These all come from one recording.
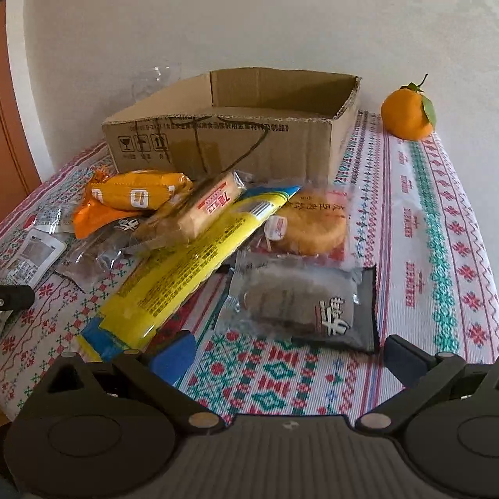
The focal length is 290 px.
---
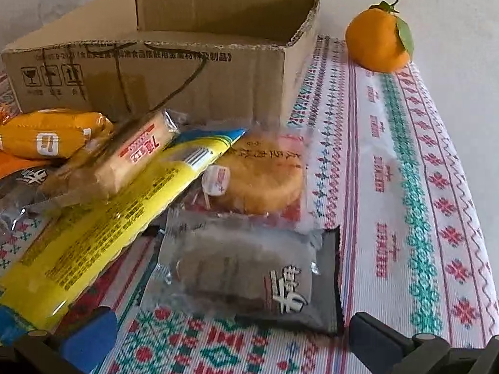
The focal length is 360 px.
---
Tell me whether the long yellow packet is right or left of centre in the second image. Left.
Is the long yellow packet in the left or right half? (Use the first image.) Left.
